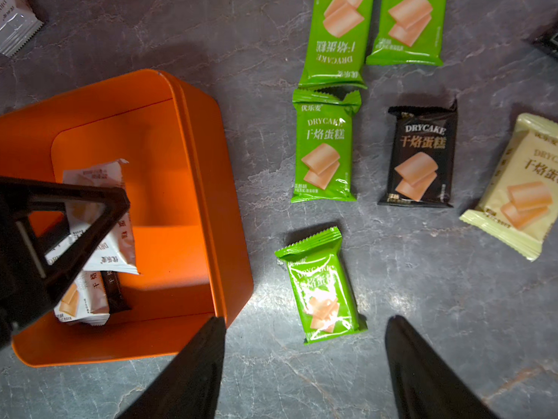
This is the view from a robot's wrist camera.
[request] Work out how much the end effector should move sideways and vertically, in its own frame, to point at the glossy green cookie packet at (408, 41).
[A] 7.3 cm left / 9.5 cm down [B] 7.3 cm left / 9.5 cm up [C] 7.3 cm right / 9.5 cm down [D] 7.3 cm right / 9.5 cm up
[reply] D
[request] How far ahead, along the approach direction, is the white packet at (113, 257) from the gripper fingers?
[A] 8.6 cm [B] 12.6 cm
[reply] A
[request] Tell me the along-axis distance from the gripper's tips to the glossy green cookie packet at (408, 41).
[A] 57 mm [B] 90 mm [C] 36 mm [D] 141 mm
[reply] D
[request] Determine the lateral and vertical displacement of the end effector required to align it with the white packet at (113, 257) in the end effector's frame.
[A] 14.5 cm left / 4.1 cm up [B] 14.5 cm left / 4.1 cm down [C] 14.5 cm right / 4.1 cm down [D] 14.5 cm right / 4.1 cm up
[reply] B
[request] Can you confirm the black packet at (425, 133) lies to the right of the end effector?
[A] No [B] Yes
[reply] B
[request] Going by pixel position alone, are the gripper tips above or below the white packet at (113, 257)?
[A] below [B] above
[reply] A
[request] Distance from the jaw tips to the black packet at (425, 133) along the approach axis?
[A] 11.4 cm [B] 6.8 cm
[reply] A
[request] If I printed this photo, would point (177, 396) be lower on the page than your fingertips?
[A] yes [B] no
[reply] A
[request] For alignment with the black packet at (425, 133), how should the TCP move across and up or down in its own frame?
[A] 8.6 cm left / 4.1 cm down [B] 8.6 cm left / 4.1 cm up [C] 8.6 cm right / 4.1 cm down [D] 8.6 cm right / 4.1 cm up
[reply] D
